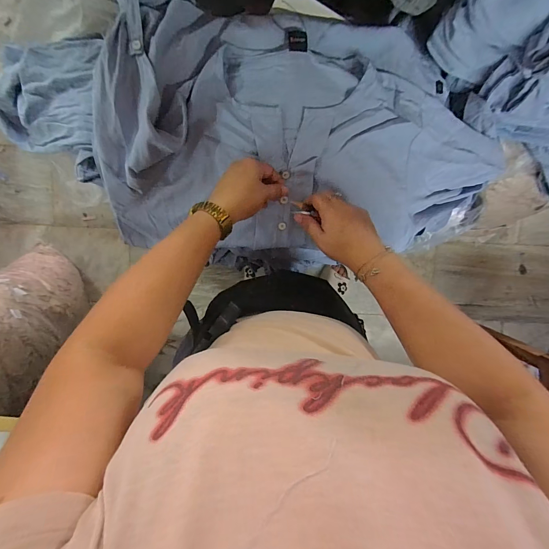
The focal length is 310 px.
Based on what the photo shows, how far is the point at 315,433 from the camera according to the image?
0.185 meters

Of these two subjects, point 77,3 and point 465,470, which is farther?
point 77,3

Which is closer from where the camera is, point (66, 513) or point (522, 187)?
point (66, 513)

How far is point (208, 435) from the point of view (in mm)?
169

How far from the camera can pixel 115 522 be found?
13.8cm

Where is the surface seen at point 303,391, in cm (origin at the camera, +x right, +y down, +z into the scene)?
(1.7, 7.6, 20.4)

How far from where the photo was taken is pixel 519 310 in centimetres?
132.5

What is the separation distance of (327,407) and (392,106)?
428 mm

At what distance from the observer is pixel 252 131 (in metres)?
0.415

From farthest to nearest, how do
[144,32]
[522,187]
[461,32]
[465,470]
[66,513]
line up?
[522,187]
[461,32]
[144,32]
[465,470]
[66,513]

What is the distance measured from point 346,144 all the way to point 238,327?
0.959ft

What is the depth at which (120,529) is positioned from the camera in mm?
136

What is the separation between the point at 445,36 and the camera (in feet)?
1.498

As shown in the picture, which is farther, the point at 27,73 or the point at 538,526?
the point at 27,73

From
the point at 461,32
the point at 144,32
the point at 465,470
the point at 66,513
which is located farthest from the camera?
the point at 461,32

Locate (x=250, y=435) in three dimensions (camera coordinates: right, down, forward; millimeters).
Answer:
(-15, 91, 174)

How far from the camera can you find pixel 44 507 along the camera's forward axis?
0.483 ft

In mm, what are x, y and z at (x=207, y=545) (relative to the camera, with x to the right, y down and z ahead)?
(-31, 120, 134)

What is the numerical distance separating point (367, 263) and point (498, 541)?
0.268 m

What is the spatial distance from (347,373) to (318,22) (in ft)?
1.480

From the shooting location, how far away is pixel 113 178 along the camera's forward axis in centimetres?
41.0

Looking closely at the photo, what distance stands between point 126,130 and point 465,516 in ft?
1.595

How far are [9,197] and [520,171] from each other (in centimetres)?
169.7
